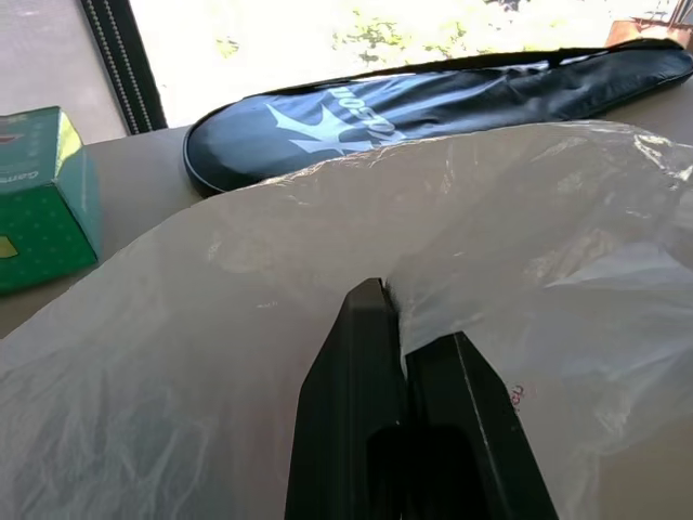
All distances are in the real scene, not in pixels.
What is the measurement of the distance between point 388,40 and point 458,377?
42.14 inches

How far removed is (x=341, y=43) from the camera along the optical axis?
3.098 ft

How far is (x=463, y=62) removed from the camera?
0.549m

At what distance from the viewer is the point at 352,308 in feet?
0.256

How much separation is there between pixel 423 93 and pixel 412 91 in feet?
0.050

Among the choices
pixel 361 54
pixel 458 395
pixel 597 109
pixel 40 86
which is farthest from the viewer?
pixel 361 54

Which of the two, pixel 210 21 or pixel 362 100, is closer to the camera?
pixel 362 100

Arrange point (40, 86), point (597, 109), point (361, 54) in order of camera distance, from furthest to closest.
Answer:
point (361, 54) > point (40, 86) > point (597, 109)

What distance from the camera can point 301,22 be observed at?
0.885m

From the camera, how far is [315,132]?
0.445m

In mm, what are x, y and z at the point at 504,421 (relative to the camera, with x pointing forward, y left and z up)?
(62, -23, -23)

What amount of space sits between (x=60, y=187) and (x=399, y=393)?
11.50 inches

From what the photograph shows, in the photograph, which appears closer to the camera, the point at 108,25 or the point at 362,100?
the point at 362,100

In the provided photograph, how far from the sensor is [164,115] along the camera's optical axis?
2.697 ft

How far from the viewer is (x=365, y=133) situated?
433mm

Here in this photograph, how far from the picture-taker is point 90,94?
69.5 centimetres

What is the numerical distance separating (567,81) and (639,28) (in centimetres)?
88.3

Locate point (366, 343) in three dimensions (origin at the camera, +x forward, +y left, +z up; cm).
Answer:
(7.0, -0.3, -1.3)

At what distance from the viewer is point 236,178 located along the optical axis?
1.269 ft

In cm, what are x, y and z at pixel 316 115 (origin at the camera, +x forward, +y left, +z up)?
(47.7, 3.3, 16.4)

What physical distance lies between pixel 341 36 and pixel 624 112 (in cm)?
63.5

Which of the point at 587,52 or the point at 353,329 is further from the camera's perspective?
the point at 587,52

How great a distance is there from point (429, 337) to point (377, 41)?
1046 millimetres
